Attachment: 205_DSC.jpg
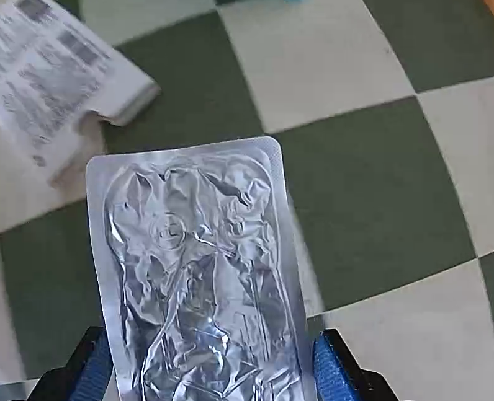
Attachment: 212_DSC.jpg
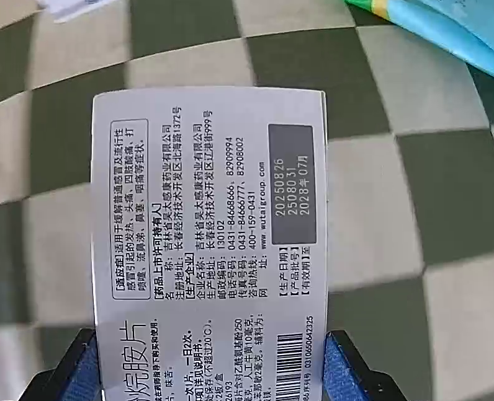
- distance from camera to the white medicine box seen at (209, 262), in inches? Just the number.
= 4.6
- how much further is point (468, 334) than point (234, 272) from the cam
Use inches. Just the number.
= 2.5
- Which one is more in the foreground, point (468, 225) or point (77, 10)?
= point (468, 225)
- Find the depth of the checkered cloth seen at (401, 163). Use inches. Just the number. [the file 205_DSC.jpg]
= 5.9
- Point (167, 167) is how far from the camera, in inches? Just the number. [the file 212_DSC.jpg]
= 4.6
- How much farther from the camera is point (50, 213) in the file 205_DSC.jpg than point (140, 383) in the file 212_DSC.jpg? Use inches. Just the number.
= 2.0
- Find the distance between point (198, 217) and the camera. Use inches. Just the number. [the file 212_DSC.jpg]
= 4.6
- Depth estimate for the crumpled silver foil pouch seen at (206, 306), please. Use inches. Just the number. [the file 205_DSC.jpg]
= 4.3
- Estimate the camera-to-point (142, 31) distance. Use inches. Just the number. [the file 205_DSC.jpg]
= 7.0
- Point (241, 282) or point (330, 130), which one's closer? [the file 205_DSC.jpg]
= point (241, 282)
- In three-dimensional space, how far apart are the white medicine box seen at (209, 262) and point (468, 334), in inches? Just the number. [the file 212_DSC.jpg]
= 6.3
